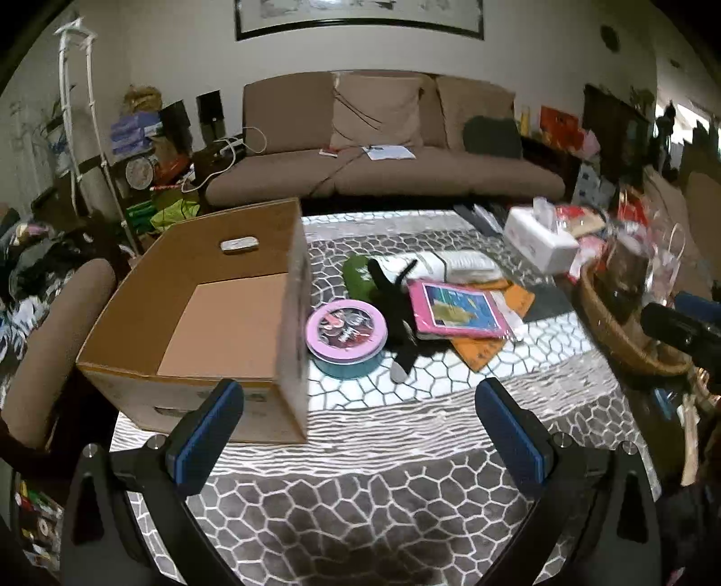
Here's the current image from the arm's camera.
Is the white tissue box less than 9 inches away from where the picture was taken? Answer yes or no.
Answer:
no
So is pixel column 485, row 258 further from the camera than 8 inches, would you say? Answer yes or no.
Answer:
yes
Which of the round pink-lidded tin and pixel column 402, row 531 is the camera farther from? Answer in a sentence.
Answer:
For the round pink-lidded tin versus pixel column 402, row 531, the deeper object is the round pink-lidded tin.
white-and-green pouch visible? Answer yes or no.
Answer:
yes
